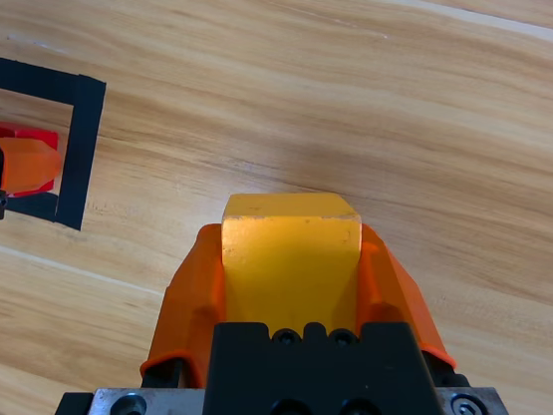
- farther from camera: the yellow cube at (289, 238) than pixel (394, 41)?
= no
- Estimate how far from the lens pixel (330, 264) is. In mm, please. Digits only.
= 124
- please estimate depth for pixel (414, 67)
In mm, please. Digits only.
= 236
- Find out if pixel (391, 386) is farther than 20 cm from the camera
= no
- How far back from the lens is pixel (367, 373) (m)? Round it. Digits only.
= 0.07
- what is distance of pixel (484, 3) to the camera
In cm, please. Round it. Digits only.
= 23
